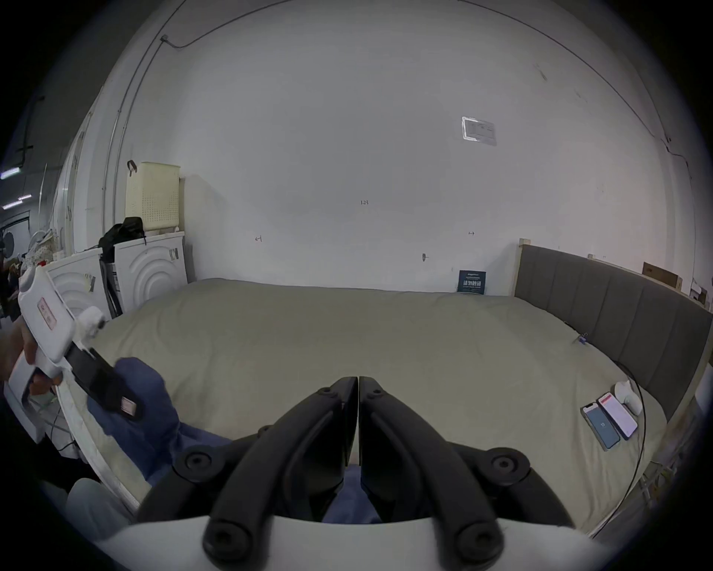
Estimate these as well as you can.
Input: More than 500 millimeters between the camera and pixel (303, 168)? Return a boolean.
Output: True
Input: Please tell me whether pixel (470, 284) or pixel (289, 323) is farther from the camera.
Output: Pixel (470, 284).
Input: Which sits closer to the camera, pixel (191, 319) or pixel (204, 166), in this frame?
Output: Pixel (191, 319).
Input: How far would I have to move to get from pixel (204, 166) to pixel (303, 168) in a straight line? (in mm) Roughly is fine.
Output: Approximately 791 millimeters.
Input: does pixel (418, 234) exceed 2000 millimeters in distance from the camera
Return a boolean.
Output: False
